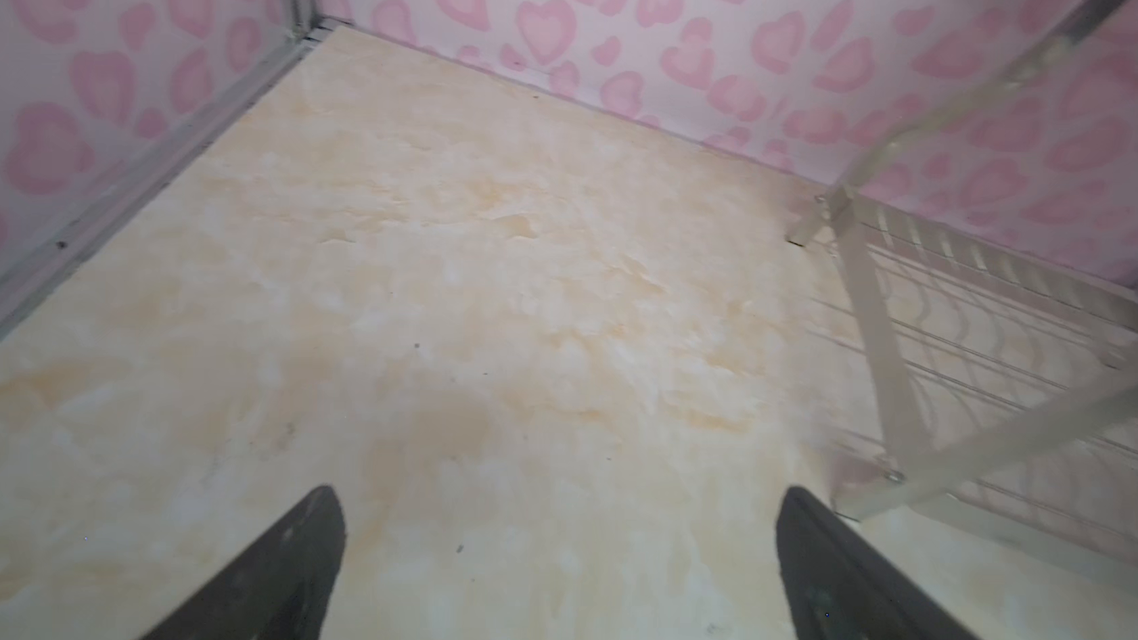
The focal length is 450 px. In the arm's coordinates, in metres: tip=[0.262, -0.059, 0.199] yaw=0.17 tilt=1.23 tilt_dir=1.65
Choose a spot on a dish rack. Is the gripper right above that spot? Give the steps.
Dish rack: pixel (1052, 442)
Spot straight below the gripper: (457, 623)
Gap right in the picture ≈ 0.267 m
Gap up in the picture ≈ 0.061 m
Picture right, in the arm's axes = (cos(yaw), sin(yaw)) = (cos(0.17), sin(0.17)) = (0.986, 0.169)
Picture up, in the arm's axes = (-sin(yaw), cos(yaw)) = (-0.169, 0.986)
Move = gap right × picture right + gap up × picture up = 0.267 × (0.986, 0.169) + 0.061 × (-0.169, 0.986) = (0.253, 0.105) m
New position = tip + move = (0.262, -0.059) + (0.253, 0.105) = (0.515, 0.046) m
Distance to move = √(0.253² + 0.105²) = 0.274 m
Lined up (within 0.02 m)? 0.274 ≥ 0.02, so no
